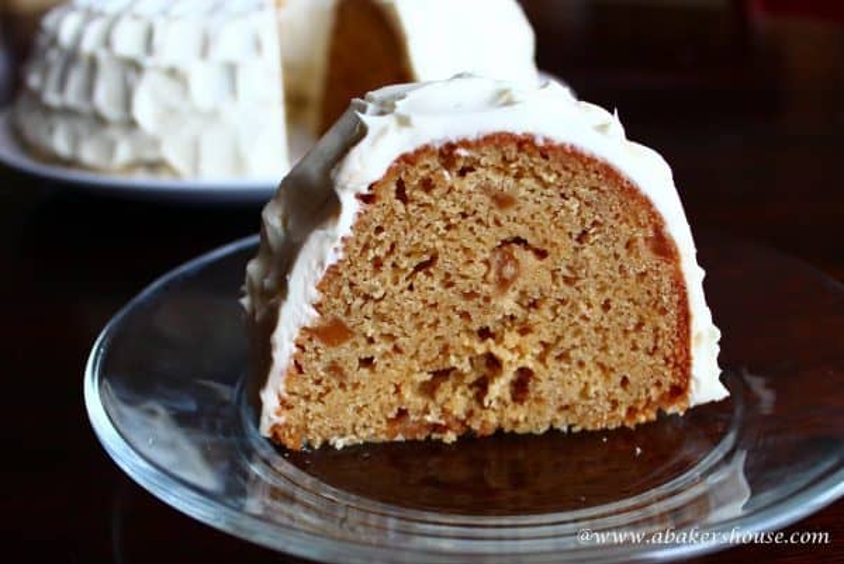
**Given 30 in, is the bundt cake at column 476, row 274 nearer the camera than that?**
Yes

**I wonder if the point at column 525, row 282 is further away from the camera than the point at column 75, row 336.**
No

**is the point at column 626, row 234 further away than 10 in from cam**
Yes

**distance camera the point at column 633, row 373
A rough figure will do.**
15 in

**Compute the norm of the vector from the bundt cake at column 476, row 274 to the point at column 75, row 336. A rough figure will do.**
5 in

